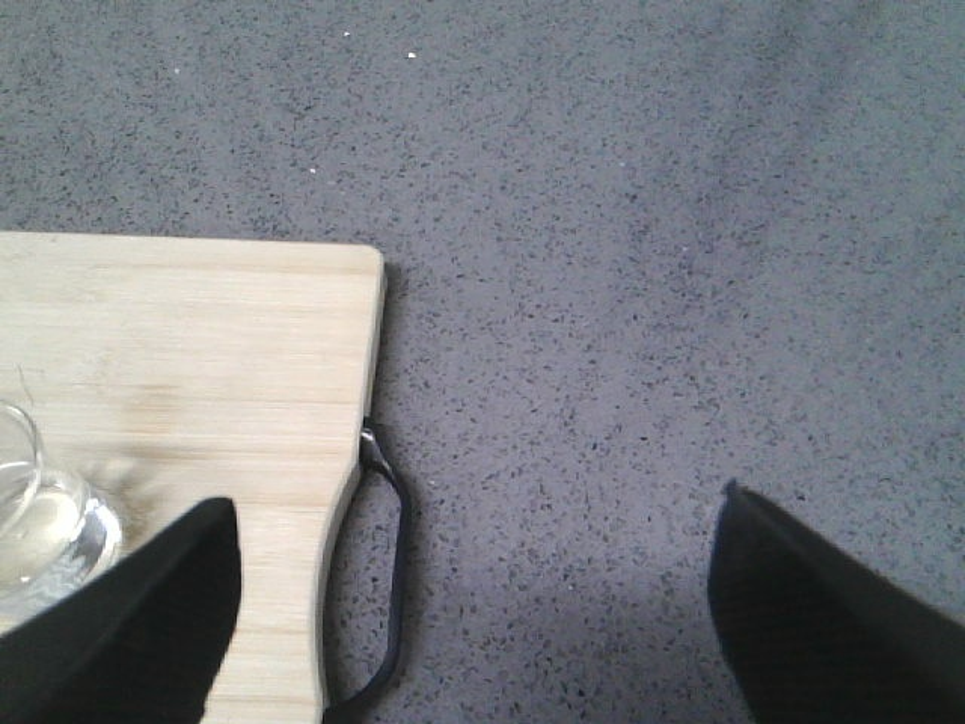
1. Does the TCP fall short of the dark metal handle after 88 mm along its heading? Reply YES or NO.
YES
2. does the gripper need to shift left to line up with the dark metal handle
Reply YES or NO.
YES
